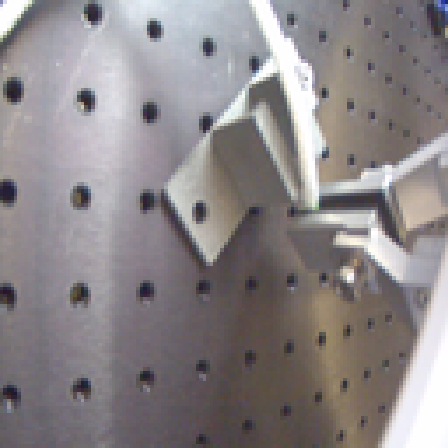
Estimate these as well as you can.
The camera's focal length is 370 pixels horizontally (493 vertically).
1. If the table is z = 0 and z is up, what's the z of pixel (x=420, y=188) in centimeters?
7.3 cm
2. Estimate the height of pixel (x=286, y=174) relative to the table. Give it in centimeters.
2.9 cm
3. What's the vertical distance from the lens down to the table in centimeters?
12.2 cm
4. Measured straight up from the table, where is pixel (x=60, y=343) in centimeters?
0.0 cm
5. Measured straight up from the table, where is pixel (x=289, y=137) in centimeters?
1.8 cm
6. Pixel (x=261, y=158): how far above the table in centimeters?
2.3 cm
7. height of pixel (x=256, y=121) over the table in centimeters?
2.8 cm
